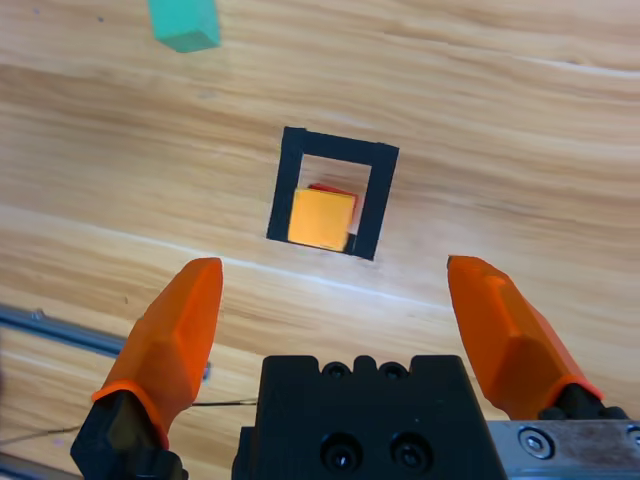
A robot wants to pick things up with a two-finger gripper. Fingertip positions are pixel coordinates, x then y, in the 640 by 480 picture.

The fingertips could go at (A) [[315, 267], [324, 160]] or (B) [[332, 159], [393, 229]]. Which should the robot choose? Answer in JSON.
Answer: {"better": "A", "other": "slips"}

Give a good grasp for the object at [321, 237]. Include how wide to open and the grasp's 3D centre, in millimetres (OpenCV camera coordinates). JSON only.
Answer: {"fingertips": [[286, 208], [367, 223]], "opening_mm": 65, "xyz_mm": [5, -26, 306]}

